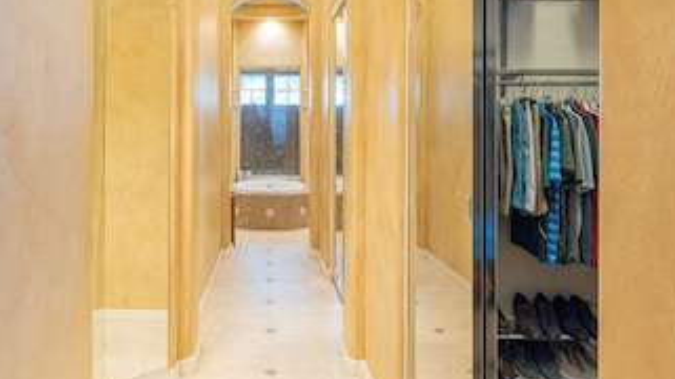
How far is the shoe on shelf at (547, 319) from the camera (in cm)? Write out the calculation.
Edge pixels: (538, 293), (553, 340)
Physical span ≈ 25.8 cm
Span in pixels = √((553 − 538)² + (340 − 293)²) = 49 px
Focal length ≈ 560 px
Distance = focal length × physical span ÷ span in pixels = 560 × 25.8 ÷ 49 = 294.9 cm
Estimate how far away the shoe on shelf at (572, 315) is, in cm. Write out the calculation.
Edge pixels: (561, 295), (578, 340)
Physical span ≈ 24.7 cm
Span in pixels = √((578 − 561)² + (340 − 295)²) = 48 px
Distance = focal length × physical span ÷ span in pixels = 560 × 24.7 ÷ 48 = 288.2 cm
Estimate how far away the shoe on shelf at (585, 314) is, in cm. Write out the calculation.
Edge pixels: (575, 294), (595, 340)
Physical span ≈ 25.8 cm
Span in pixels = √((595 − 575)² + (340 − 294)²) = 50 px
Distance = focal length × physical span ÷ span in pixels = 560 × 25.8 ÷ 50 = 289.0 cm
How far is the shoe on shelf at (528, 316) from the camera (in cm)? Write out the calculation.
Edge pixels: (518, 293), (533, 339)
Physical span ≈ 25.2 cm
Span in pixels = √((533 − 518)² + (339 − 293)²) = 48 px
Distance = focal length × physical span ÷ span in pixels = 560 × 25.2 ÷ 48 = 294.0 cm
